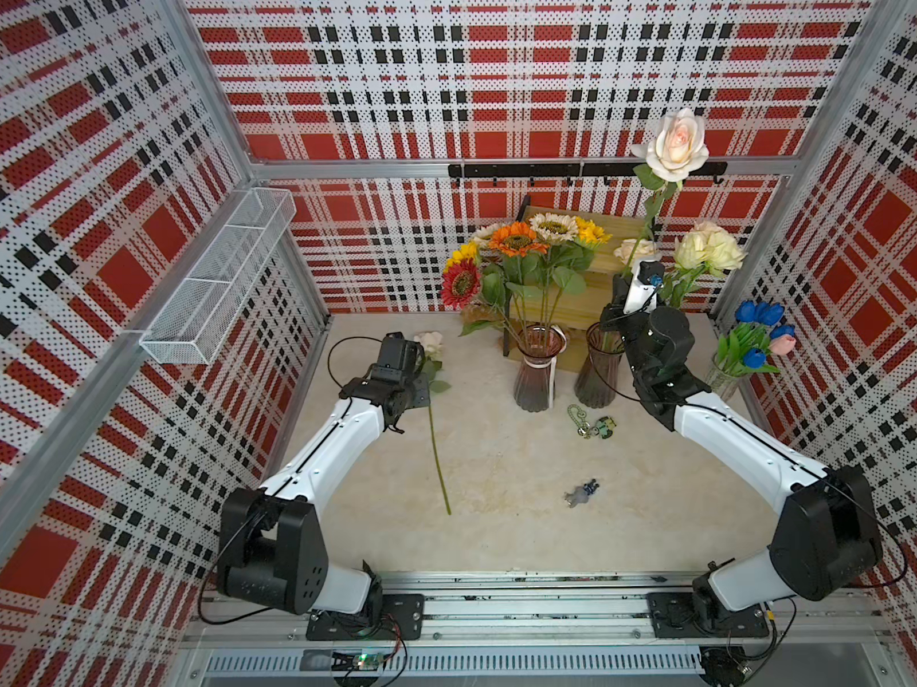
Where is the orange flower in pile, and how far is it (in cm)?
(515, 241), 75.2 cm
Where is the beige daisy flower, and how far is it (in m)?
(559, 231), 0.750 m
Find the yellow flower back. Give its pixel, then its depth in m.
(469, 249), 0.754 m
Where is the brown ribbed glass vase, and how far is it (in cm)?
(594, 388), 98.5 cm
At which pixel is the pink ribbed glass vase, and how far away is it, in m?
(540, 345), 0.942 m
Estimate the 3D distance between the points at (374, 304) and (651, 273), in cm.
88.9
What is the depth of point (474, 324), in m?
0.77
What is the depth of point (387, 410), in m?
0.61
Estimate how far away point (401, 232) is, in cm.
108.0
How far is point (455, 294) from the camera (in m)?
0.72
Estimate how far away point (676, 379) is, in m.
0.63
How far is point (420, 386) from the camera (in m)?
0.80
